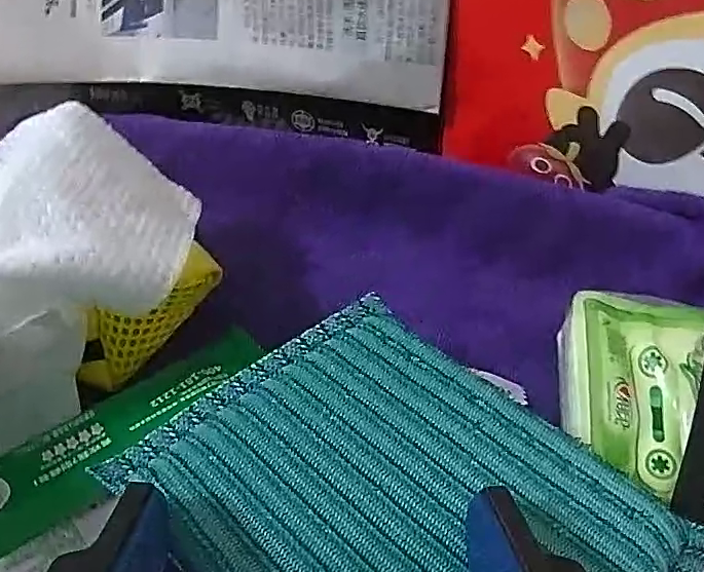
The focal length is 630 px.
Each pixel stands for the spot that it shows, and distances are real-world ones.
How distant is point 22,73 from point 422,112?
7.21 inches

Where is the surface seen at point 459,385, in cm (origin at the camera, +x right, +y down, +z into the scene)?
(2.6, 2.4, 15.1)

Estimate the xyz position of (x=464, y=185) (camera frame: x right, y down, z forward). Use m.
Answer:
(0.041, -0.037, 0.229)

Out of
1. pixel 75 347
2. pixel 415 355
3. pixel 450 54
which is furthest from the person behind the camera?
pixel 450 54

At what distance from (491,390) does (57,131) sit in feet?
0.47

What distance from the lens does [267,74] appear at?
0.25m

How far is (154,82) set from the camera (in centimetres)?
26.9

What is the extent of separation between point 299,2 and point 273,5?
0.01m

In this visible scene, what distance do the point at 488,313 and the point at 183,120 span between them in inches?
6.42

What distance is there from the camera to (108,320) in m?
0.20

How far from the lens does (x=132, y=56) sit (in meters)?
0.26

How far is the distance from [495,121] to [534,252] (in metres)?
0.05

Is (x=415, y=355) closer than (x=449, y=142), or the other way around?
(x=415, y=355)

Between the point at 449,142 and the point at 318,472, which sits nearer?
the point at 318,472

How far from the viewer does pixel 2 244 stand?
14.9 centimetres

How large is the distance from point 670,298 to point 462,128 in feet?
0.34

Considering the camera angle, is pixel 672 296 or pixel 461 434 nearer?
pixel 461 434

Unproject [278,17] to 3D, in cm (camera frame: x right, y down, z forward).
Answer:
(-2.8, -10.8, 23.6)

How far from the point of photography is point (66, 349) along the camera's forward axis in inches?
7.22

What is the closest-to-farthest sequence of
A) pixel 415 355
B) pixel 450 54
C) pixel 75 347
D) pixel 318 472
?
pixel 318 472 < pixel 415 355 < pixel 75 347 < pixel 450 54

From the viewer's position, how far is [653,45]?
7.31 inches

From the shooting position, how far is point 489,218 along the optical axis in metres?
0.23

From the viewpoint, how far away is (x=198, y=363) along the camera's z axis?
20.6 cm
